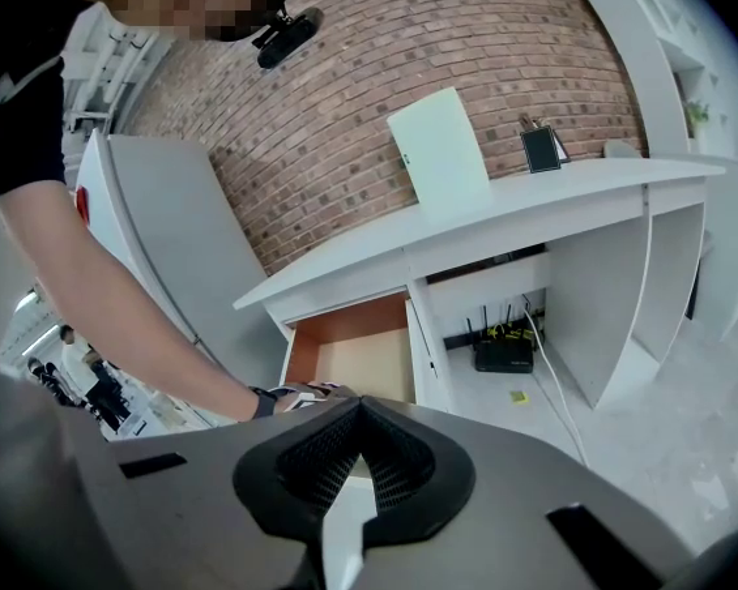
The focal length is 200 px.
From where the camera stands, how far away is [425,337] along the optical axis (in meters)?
0.37

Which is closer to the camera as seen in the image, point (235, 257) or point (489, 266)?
point (489, 266)

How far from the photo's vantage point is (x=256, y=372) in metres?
0.70

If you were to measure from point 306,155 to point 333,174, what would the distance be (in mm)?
146

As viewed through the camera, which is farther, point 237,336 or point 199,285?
point 237,336

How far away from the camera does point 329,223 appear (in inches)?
33.41

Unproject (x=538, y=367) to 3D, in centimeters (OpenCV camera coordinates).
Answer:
(70.5, 29.4, 64.9)

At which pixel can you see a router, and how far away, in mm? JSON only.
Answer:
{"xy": [507, 351], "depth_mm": 748}

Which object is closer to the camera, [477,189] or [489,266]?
[477,189]

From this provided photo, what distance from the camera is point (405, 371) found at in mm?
390

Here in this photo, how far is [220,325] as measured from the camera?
0.62m

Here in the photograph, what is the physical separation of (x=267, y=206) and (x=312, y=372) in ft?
2.62

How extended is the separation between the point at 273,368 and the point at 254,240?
2.130 feet

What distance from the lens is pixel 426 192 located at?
0.64m

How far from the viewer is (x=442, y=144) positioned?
0.53 meters

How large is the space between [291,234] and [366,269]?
2.356 feet

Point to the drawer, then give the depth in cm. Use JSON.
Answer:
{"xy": [352, 354], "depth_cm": 46.8}

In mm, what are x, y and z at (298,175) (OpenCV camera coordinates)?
(-302, -517, 765)

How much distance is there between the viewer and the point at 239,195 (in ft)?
2.74
